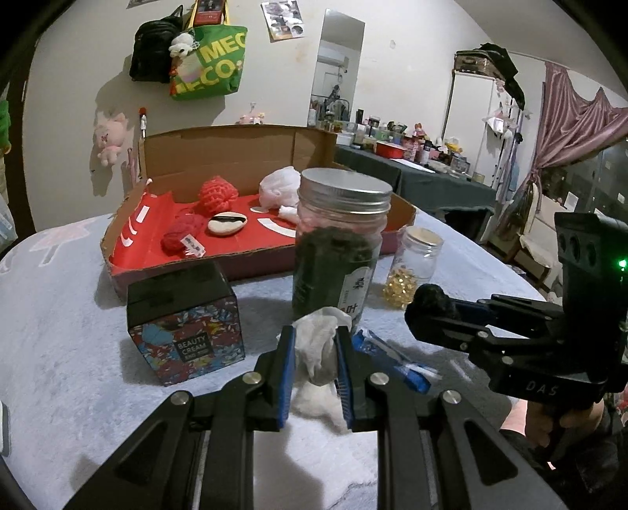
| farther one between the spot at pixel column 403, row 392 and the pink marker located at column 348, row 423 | Not found. |
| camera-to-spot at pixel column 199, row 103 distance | 34.4 inches. |
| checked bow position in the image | No checked bow visible. |
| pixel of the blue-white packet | column 396, row 361 |
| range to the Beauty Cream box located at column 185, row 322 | 4.7 inches. |
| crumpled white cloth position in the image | column 318, row 347 |
